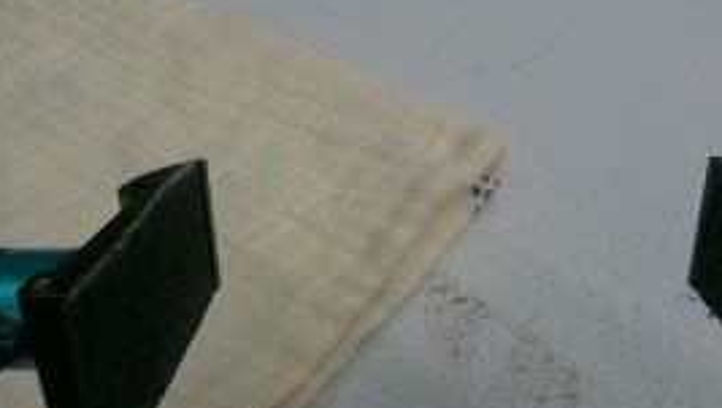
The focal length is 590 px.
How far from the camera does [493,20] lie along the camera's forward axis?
24.7 centimetres

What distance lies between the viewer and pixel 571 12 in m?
0.250

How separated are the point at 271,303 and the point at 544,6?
0.586 ft

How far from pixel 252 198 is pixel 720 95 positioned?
0.179 metres

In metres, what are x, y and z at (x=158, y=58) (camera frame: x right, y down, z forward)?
(-0.079, -0.058, 0.232)

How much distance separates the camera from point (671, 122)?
207mm

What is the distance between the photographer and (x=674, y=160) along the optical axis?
0.642 feet

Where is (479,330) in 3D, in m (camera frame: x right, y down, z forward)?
(0.032, 0.034, 0.160)

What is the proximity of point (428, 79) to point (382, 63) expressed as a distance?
0.066ft

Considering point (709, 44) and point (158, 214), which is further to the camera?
point (709, 44)

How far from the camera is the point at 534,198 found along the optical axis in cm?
18.7

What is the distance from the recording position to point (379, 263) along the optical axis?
173 mm

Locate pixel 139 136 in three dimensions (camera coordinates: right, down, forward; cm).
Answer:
(-7.6, -2.4, 20.6)

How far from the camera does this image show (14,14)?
0.826 feet

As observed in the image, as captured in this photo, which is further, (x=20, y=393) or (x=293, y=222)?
(x=293, y=222)

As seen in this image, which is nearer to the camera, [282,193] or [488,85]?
[282,193]

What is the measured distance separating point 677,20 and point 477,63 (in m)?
0.097

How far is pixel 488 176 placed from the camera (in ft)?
0.633

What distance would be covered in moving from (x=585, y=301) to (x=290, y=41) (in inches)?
5.92

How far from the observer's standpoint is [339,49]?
235 mm

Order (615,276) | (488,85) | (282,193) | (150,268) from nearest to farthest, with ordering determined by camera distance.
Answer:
(150,268)
(615,276)
(282,193)
(488,85)

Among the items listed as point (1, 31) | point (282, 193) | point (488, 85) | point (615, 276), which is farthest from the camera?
point (1, 31)

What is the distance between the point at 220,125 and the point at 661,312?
0.153 m
